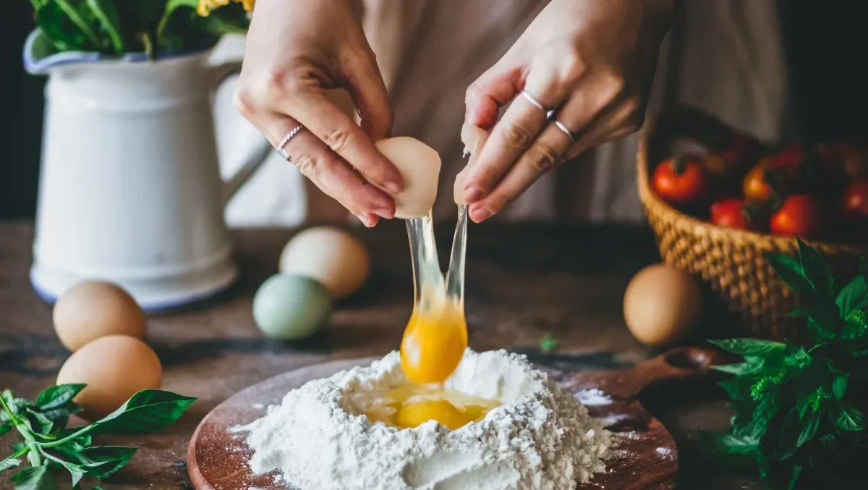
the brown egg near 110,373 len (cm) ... 5.7
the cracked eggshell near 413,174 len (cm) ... 4.2
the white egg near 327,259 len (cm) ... 5.9
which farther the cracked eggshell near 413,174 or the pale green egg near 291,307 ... pale green egg
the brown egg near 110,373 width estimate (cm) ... 3.8
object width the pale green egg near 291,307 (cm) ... 4.0
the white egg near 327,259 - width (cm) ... 3.8
